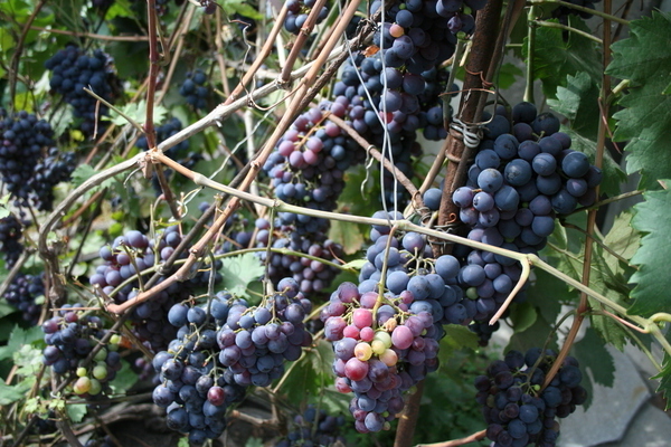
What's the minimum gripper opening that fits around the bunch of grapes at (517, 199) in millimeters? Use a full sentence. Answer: Width-wise, the bunch of grapes at (517, 199) comes in at 92 millimetres.
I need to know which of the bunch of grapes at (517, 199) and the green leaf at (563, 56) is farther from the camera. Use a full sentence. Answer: When the bunch of grapes at (517, 199) and the green leaf at (563, 56) are compared by camera distance, the farther is the green leaf.
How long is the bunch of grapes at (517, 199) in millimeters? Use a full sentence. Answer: The longest measurement of the bunch of grapes at (517, 199) is around 162 millimetres.
